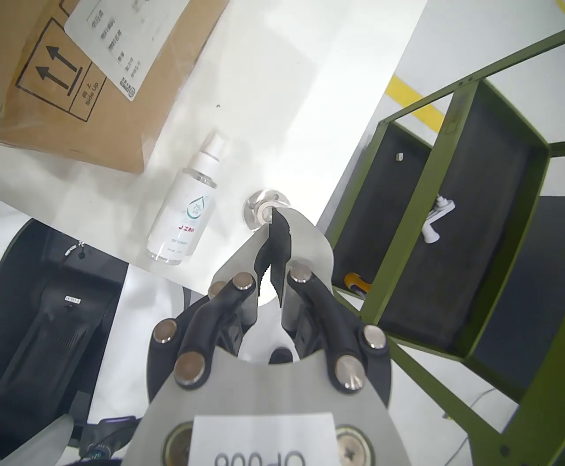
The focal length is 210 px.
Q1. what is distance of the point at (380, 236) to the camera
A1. ~83.5 cm

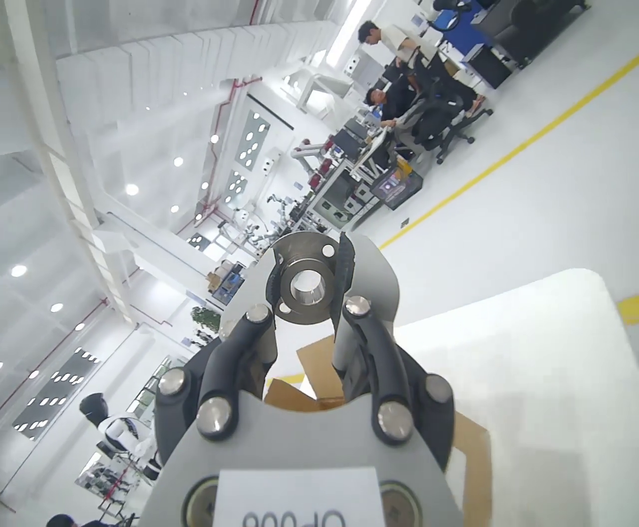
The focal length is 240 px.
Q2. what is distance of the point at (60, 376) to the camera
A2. ~584.2 cm

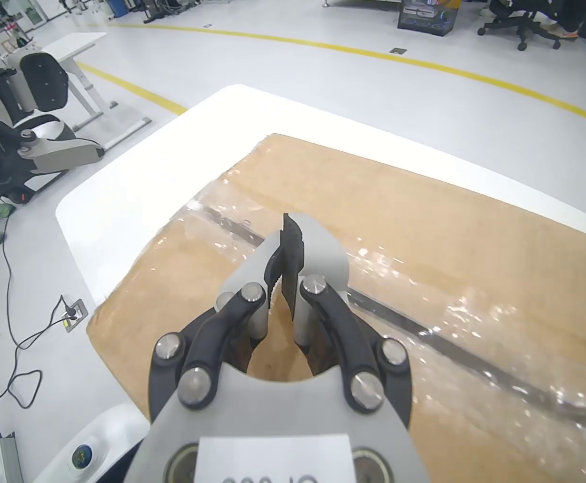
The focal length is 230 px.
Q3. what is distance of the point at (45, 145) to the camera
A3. ~16.3 cm

